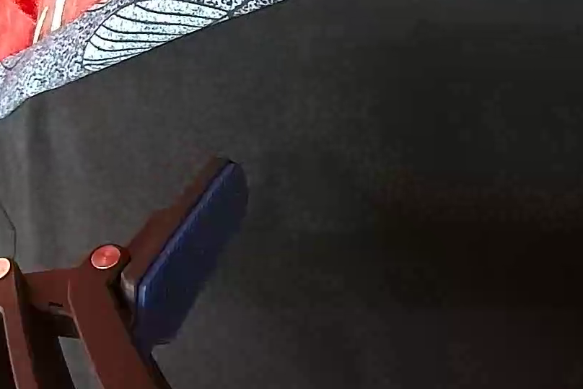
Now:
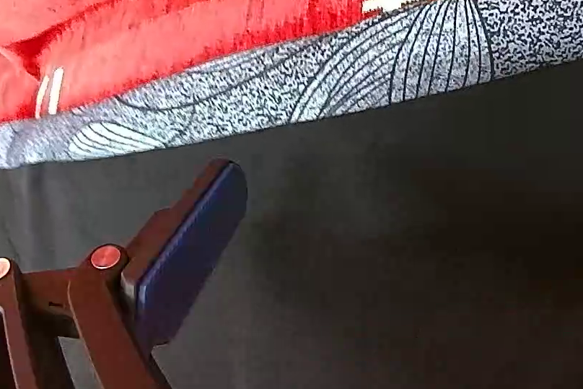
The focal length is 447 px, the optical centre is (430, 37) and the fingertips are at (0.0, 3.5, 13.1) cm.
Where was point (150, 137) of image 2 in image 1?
[209, 6]
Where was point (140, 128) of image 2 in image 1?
out of view
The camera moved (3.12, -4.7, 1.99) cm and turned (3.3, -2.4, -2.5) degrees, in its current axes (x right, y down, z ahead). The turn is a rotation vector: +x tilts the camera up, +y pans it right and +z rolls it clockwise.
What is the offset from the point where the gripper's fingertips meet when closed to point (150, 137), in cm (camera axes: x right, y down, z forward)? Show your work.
Same point in image 1: (209, 6)
Lens distortion: too large to triangulate
Estimated depth ≈ 16.0 cm
Right of the camera ≈ -12.0 cm
Down from the camera ≈ 4.3 cm
Offset = (right, down, depth) - fingertips = (-12.0, 4.3, 16.0) - (0.0, 3.5, 13.1) = (-12.0, 0.8, 2.9) cm
If I closed now, would that point be between the fingertips? no
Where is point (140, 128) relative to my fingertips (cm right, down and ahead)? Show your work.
Same point in image 1: out of view, so can't triangulate
Estimated depth ≈ 15.8 cm
Right of the camera ≈ -12.4 cm
Down from the camera ≈ 3.9 cm
Offset = (right, down, depth) - fingertips = (-12.4, 3.9, 15.8) - (0.0, 3.5, 13.1) = (-12.4, 0.4, 2.7) cm
If I closed now, would that point be between the fingertips? no
